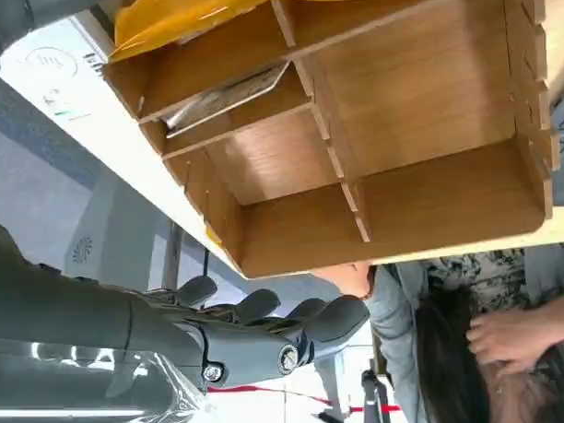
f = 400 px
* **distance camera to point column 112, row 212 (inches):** 45.4
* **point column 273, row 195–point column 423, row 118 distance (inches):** 4.5
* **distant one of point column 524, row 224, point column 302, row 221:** point column 302, row 221
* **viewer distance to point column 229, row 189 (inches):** 11.8
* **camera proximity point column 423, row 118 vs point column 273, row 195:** point column 423, row 118
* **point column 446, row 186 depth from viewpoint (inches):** 10.0
